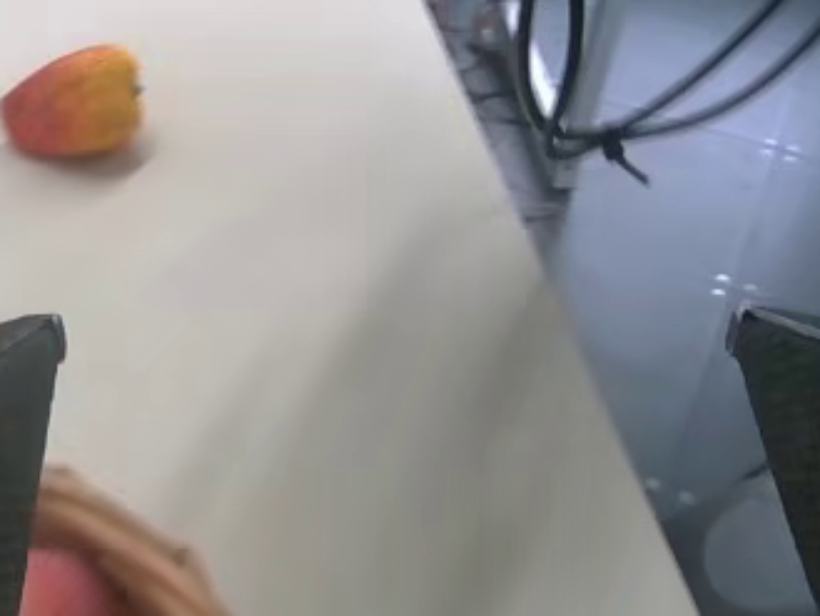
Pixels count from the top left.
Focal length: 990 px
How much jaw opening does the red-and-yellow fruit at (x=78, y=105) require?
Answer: about 4.6 cm
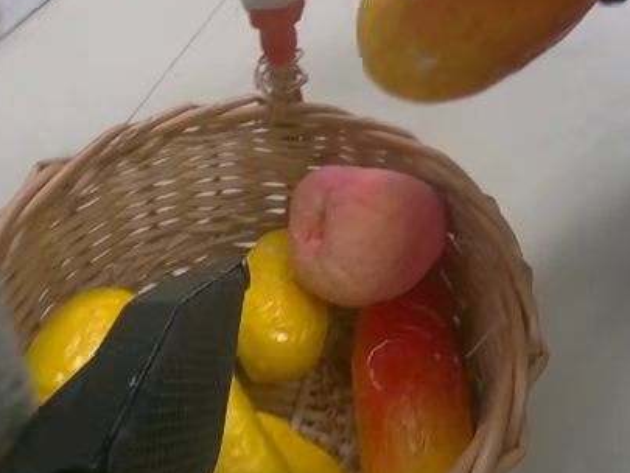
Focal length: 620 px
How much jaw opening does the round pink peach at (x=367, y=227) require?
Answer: about 6.4 cm
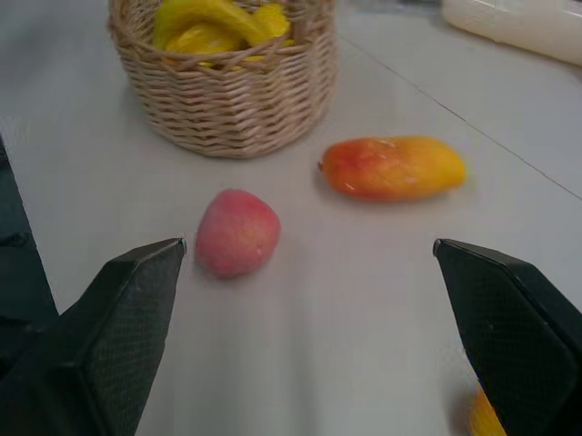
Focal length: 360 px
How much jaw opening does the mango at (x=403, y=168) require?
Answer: about 5.1 cm
